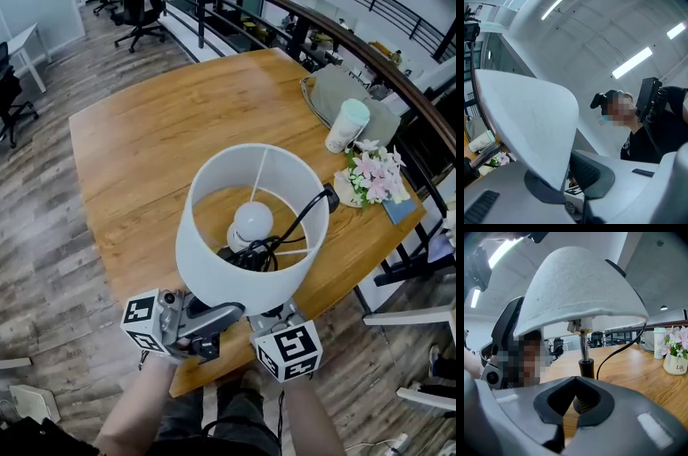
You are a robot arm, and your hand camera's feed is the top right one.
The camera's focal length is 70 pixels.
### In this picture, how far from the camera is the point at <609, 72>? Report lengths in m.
About 2.002 meters.

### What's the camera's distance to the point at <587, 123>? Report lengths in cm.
About 227.2 centimeters.

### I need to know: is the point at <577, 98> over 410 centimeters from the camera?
Nope.

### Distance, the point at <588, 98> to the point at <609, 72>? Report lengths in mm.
About 1101 millimeters.

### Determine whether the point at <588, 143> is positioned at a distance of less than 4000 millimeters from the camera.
Yep.

